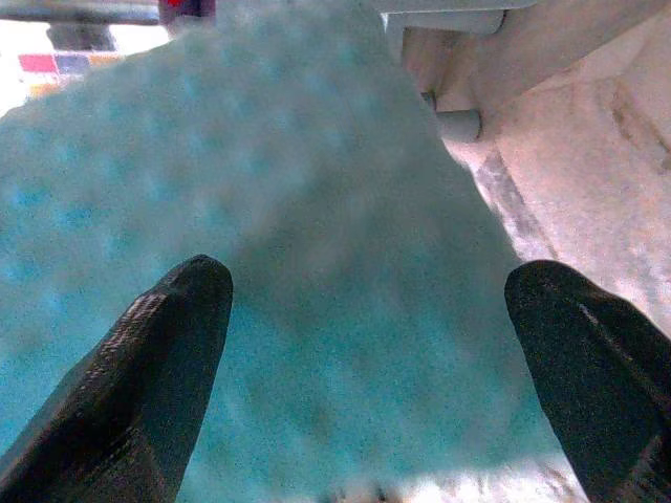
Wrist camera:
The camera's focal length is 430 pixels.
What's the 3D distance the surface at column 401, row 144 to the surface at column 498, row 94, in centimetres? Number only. 92.6
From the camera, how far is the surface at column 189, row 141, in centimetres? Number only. 15.0
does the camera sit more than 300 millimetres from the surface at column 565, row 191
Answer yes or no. yes
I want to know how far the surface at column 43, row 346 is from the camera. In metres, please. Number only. 0.109
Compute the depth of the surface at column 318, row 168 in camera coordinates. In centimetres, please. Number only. 14.0
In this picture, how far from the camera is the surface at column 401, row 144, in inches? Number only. 5.8
